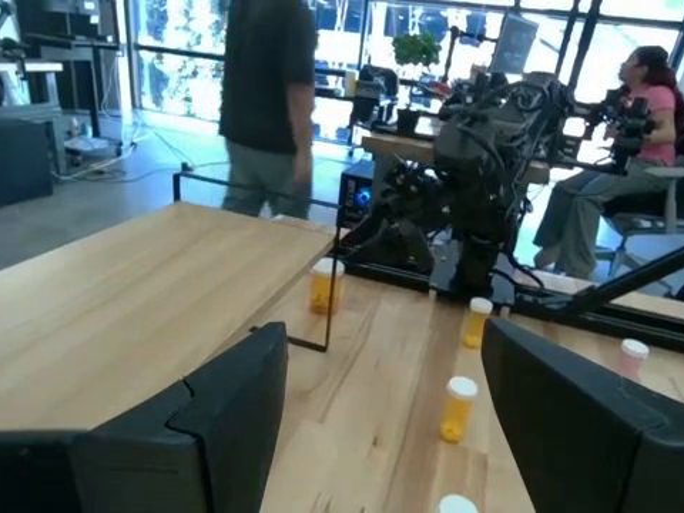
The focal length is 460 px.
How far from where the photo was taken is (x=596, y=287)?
0.660 meters

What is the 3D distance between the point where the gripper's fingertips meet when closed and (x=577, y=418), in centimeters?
4.8

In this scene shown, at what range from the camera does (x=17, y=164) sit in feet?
9.539

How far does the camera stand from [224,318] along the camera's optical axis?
1.079 ft

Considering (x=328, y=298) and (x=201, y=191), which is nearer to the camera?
(x=328, y=298)

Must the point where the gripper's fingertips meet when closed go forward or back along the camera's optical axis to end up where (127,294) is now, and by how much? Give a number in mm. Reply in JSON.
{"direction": "forward", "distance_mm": 234}

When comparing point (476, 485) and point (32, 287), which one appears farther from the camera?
point (476, 485)

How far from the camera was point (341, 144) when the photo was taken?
442.1 cm

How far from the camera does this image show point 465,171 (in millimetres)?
514

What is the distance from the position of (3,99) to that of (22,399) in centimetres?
381.5

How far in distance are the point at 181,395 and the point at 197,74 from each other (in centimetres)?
489.8

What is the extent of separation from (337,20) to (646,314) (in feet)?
12.628

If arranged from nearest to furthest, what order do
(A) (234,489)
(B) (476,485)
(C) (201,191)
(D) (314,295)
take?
(A) (234,489) → (B) (476,485) → (D) (314,295) → (C) (201,191)

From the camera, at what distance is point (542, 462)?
0.080 m

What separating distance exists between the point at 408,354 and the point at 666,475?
1.723 ft

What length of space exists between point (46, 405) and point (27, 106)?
3927 mm

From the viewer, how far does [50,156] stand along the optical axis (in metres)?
3.351

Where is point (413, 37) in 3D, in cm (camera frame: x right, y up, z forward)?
(31.5, 95.8, 202.4)

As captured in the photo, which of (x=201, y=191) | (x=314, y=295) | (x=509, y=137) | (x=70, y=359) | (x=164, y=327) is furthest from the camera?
(x=201, y=191)

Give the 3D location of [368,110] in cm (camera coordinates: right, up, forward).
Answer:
(21.4, 118.5, 375.8)

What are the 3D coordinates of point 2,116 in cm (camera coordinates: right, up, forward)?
(-219.4, 90.6, 295.8)

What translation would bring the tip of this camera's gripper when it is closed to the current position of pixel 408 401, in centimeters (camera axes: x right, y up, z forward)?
(6.0, -13.4, 37.9)

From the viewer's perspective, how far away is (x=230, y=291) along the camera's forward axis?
14.39 inches

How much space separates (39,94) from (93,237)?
12.507 ft

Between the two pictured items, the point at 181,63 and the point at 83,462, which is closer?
the point at 83,462

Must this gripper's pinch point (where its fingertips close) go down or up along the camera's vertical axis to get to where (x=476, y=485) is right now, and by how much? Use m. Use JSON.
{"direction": "down", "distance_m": 0.180}

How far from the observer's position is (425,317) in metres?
0.652
